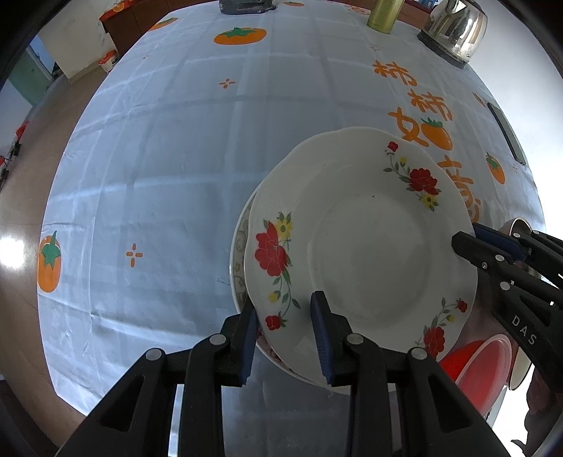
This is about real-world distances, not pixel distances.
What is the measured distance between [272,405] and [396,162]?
218 millimetres

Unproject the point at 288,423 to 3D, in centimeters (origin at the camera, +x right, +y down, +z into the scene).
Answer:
(0.4, 16.0, 14.1)

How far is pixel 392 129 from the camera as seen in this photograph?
0.200 metres

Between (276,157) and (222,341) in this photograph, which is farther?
(276,157)

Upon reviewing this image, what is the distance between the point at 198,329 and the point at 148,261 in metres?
0.073

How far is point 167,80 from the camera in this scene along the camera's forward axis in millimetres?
207

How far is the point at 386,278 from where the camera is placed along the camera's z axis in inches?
5.55

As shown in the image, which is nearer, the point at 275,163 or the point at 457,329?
the point at 457,329

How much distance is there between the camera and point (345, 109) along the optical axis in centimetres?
20.2

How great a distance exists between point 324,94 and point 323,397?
1.017 feet

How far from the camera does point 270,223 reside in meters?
0.118

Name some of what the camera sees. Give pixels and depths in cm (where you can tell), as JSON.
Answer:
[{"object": "red bowl", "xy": [478, 366]}, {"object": "patterned plate", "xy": [238, 270], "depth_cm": 12.0}]

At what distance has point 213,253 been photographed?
0.167 m

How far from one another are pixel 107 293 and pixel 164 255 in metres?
0.081

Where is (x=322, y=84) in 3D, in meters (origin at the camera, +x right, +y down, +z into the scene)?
(0.047, -0.192, 0.209)

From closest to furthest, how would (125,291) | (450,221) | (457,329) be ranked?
(457,329) < (450,221) < (125,291)

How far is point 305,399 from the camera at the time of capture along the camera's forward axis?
14.7cm

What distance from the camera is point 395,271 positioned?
0.142 metres
